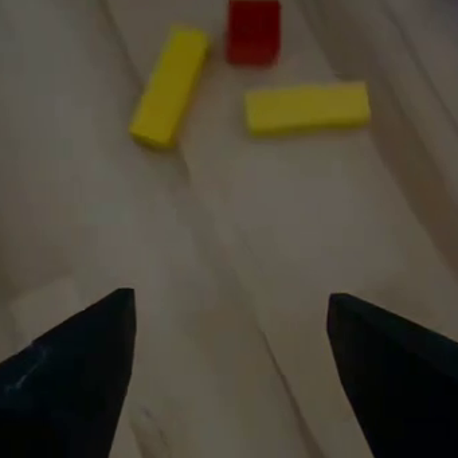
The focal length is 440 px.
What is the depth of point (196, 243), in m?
0.263
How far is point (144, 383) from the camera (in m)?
0.252
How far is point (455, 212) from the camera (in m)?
0.258
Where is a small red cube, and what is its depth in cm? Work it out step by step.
Location: (253, 30)
Edge pixels: (227, 32), (280, 32)
Size in the image = 280 - 227 = 53 px
Actual size ~ 3.1 cm
Depth = focal length * actual size / size in the image = 440 * 3.1 / 53 = 25.7 cm
